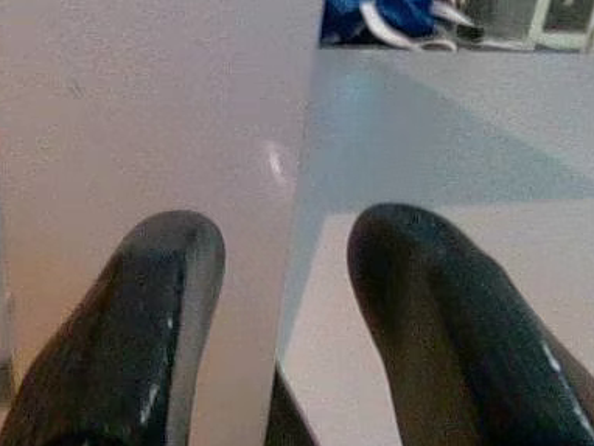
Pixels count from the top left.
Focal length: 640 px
What distance is the spot at pixel 206,246 from the camera at, in mm? Tell me briefly. Somewhere near 96 mm.
i need the depth for the spot at pixel 475,365
In mm, please. Tell me briefly. Somewhere near 68 mm.
Tell me how far into the scene the spot at pixel 482,359 sits, measured from the camera. In mm, please. Tell me briefly. Somewhere near 68 mm.
Would the spot at pixel 369,236 be more than 60 mm from the camera in this shot? Write 1 for yes and 0 for no. 1
When you look at this photo, can you tell me which of the two, the spot at pixel 178,176 or the spot at pixel 414,219, is positioned farther away from the camera that took it? Tell me briefly. The spot at pixel 178,176, by depth.
Estimate, in the real 3D scene, the distance from the spot at pixel 206,246 to the spot at pixel 160,264. In mm, please. Tell me briefly. 19 mm or so.
How far is the spot at pixel 475,365 located from the spot at pixel 178,176, in mm? Tell me briefly. It's about 114 mm.
